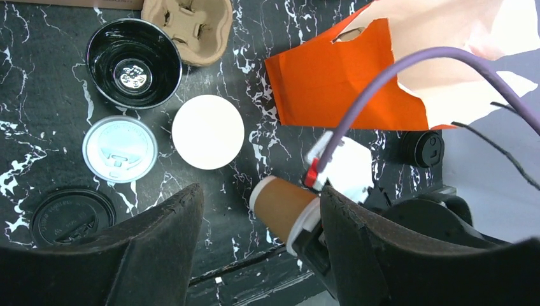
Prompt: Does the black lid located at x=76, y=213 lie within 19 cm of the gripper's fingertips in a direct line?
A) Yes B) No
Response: B

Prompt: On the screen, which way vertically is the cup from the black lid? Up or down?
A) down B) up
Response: B

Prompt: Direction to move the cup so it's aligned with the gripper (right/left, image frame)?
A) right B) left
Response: A

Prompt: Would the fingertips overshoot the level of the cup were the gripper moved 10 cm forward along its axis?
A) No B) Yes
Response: A

